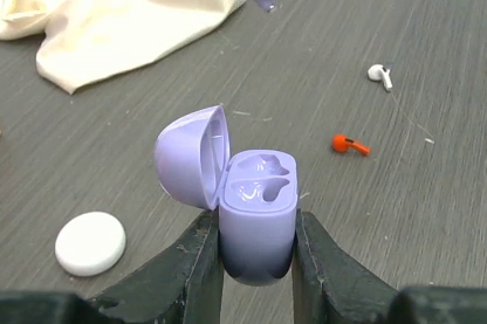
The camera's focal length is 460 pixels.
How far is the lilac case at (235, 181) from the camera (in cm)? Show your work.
Physical span ≈ 4.6 cm
Opposite edges: (185, 116), (290, 254)
Apparent span = √((290 - 185)² + (254 - 116)²) = 173 px
Depth = focal length · physical span / apparent span = 460 · 4.6 / 173 = 12.2 cm
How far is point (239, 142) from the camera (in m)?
0.41
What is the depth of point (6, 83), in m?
0.49
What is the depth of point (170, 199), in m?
0.37
